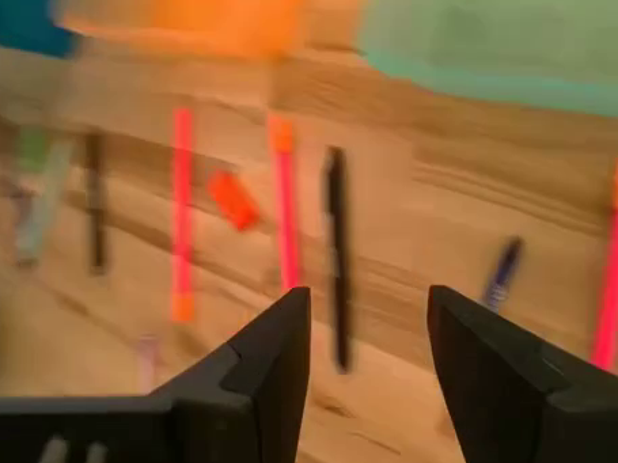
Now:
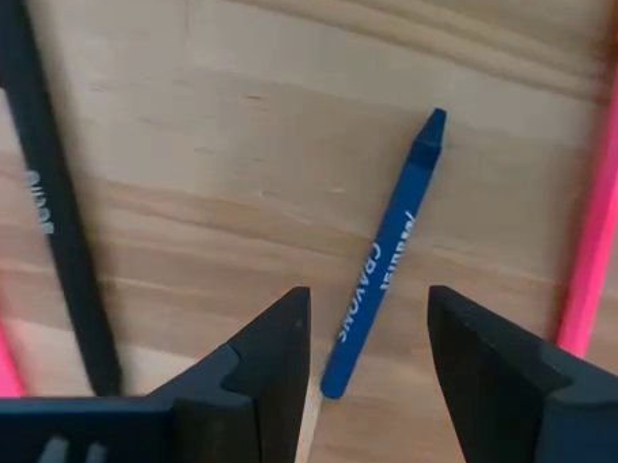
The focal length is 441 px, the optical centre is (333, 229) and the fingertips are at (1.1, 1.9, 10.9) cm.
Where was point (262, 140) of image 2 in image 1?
[434, 245]
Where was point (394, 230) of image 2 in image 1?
[491, 293]
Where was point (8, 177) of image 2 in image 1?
[320, 250]
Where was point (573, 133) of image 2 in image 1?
[590, 251]
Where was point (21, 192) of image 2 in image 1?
[324, 257]
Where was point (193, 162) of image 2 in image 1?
[403, 253]
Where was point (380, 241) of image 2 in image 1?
[486, 300]
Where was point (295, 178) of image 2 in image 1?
[447, 264]
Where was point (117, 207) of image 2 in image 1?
[368, 270]
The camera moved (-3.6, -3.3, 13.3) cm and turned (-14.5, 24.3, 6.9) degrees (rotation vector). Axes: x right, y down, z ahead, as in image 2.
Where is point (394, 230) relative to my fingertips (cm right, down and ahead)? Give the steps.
In image 1: (491, 293)
Lens distortion: small
Without the rotation = (491, 293) rotated by (14.5, -24.3, -6.9) degrees = (297, 172)
Disparity in x = 297 - 394 = -97 px
Pixels from centre = 297 - 333 = -36 px
Depth = (focal length * move right - pixels from centre * move ahead) / disparity = (441 * (-3.6) - (-36) * 13.3) / (-97) = (-1587.6 - (-478.8)) / (-97) = -1108.8 / (-97) = 11.4 cm
Right of the camera = (x - centre x) * depth / focal length = (394 - 333) * 11.4 / 441 = 1.6 cm
Down from the camera = (y - centre y) * depth / focal length = (230 - 229) * 11.4 / 441 = 0.0 cm
Offset = (right, down, depth) - fingertips = (1.6, 0.0, 11.4) - (1.1, 1.9, 10.9) = (0.5, -1.9, 0.5) cm
Is that point where the fingertips would close? maybe
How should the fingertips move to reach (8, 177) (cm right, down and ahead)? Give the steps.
In image 1: (320, 250)
Lens distortion: small
Without the rotation = (320, 250) rotated by (14.5, -24.3, -6.9) degrees = (111, 146)
Disparity in x = 111 - 8 = 103 px
Pixels from centre = 111 - 333 = -222 px
Depth = (focal length * move right - pixels from centre * move ahead) / disparity = (441 * (-3.6) - (-222) * 13.3) / 103 = (-1587.6 - (-2952.6)) / 103 = 1365 / 103 = 13.3 cm
Right of the camera: about -10.0 cm
Down from the camera: about -1.6 cm
Offset = (right, down, depth) - fingertips = (-10.0, -1.6, 13.3) - (1.1, 1.9, 10.9) = (-11.1, -3.5, 2.4) cm
Is that point where the fingertips would close? no
